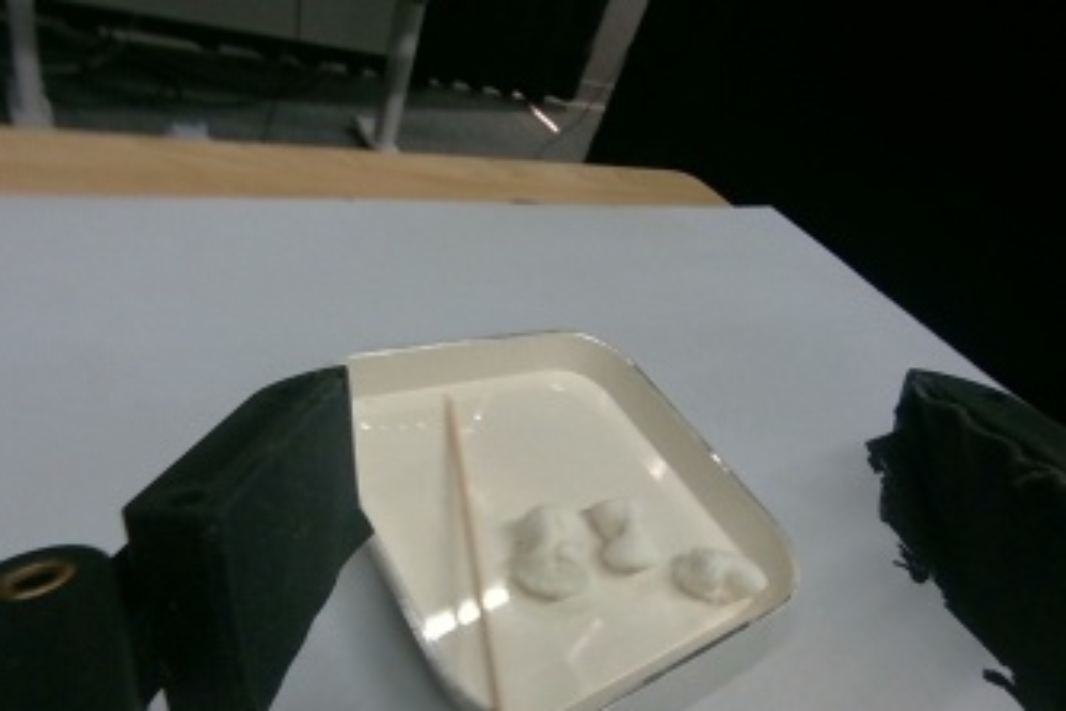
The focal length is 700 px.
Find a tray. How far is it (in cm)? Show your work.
Location: (577, 440)
Edge pixels: (465, 342), (651, 679)
Size in pixels = √((651 − 465)² + (679 − 342)²) = 385 px
Real size ≈ 14.8 cm
Depth = focal length × real size / size in pixels = 700 × 14.8 / 385 = 26.9 cm
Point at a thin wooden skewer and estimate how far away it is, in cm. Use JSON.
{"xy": [449, 411], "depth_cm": 27.8}
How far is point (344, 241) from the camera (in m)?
0.35
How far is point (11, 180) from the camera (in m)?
0.32
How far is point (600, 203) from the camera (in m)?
0.52
